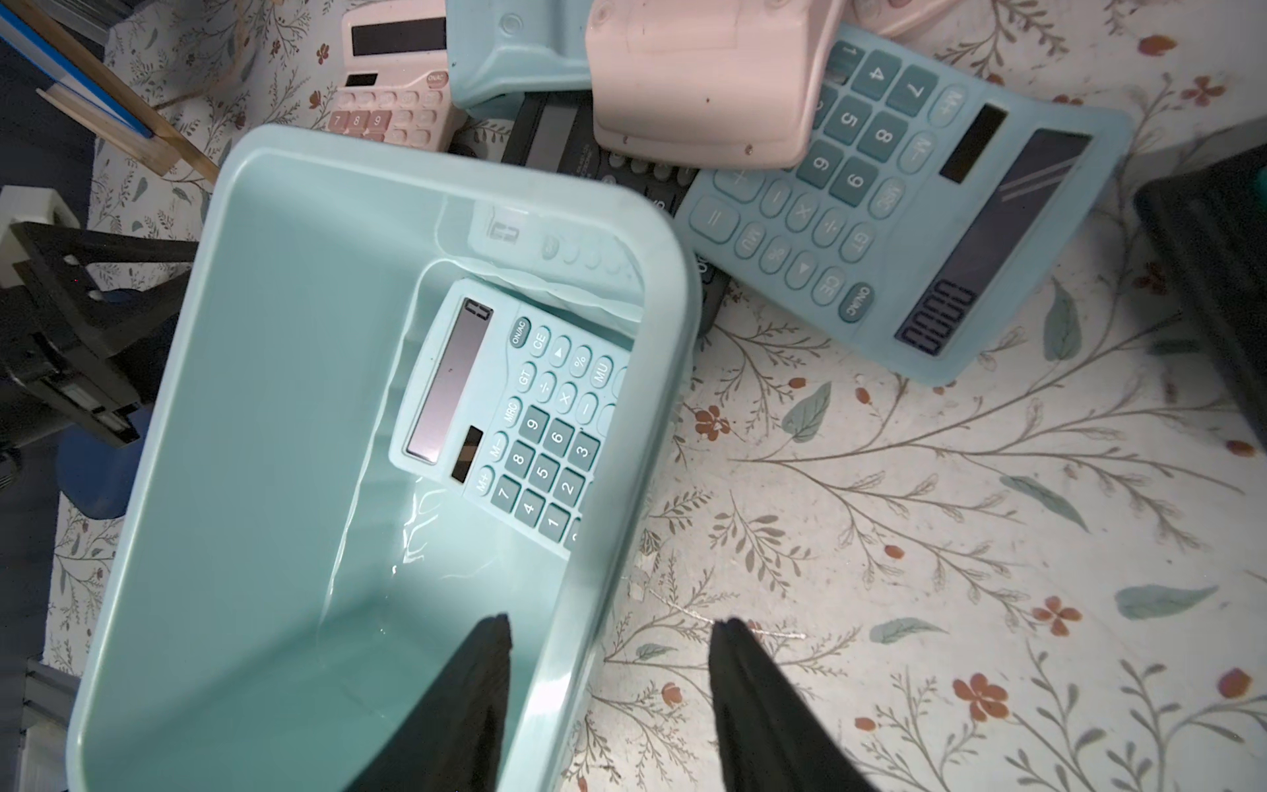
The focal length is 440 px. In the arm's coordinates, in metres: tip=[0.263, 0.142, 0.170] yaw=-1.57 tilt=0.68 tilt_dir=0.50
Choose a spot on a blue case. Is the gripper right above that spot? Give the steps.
Blue case: pixel (517, 42)
Where the gripper would land: (723, 522)
Error right in the picture ~ -0.092 m
Error up in the picture ~ 0.237 m
Picture right, in the arm's axes = (cos(yaw), sin(yaw)) = (cos(-1.57), sin(-1.57)) = (0.001, -1.000)
Picture up, in the arm's axes = (-sin(yaw), cos(yaw)) = (1.000, 0.001)
Move = error right * picture right + error up * picture up = -0.092 * (0.001, -1.000) + 0.237 * (1.000, 0.001) = (0.237, 0.092) m
Goal = tip + move = (0.263, 0.142) + (0.237, 0.092) = (0.500, 0.234) m
Distance to move = sqrt(0.237**2 + 0.092**2) = 0.254 m
Lined up (within 0.02 m)? 0.254 >= 0.02, so no
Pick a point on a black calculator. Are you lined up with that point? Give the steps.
Black calculator: pixel (552, 144)
Where the gripper would land: (723, 522)
Error right in the picture ~ -0.093 m
Error up in the picture ~ 0.208 m
Picture right, in the arm's axes = (cos(yaw), sin(yaw)) = (cos(-1.57), sin(-1.57)) = (0.001, -1.000)
Picture up, in the arm's axes = (-sin(yaw), cos(yaw)) = (1.000, 0.001)
Move = error right * picture right + error up * picture up = -0.093 * (0.001, -1.000) + 0.208 * (1.000, 0.001) = (0.208, 0.093) m
Goal = tip + move = (0.263, 0.142) + (0.208, 0.093) = (0.471, 0.235) m
Distance to move = sqrt(0.208**2 + 0.093**2) = 0.228 m
Lined up (within 0.02 m)? 0.228 >= 0.02, so no
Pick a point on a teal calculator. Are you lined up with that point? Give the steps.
Teal calculator: pixel (908, 235)
Where the gripper would land: (723, 522)
Error right in the picture ~ 0.089 m
Error up in the picture ~ 0.128 m
Picture right, in the arm's axes = (cos(yaw), sin(yaw)) = (cos(-1.57), sin(-1.57)) = (0.001, -1.000)
Picture up, in the arm's axes = (-sin(yaw), cos(yaw)) = (1.000, 0.001)
Move = error right * picture right + error up * picture up = 0.089 * (0.001, -1.000) + 0.128 * (1.000, 0.001) = (0.128, -0.089) m
Goal = tip + move = (0.263, 0.142) + (0.128, -0.089) = (0.391, 0.053) m
Distance to move = sqrt(0.128**2 + (-0.089)**2) = 0.156 m
Lined up (within 0.02 m)? 0.156 >= 0.02, so no
